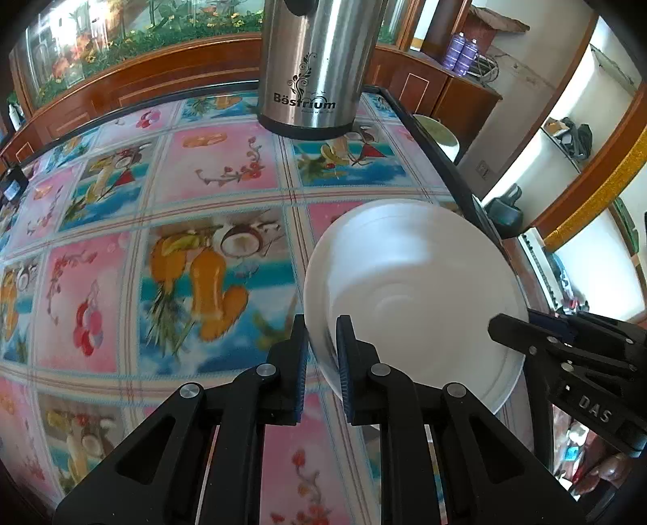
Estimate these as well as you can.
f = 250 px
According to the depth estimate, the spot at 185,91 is 28.4 cm from the camera.
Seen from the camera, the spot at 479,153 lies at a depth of 111.5 cm.
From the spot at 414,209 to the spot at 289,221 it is 9.8 cm.
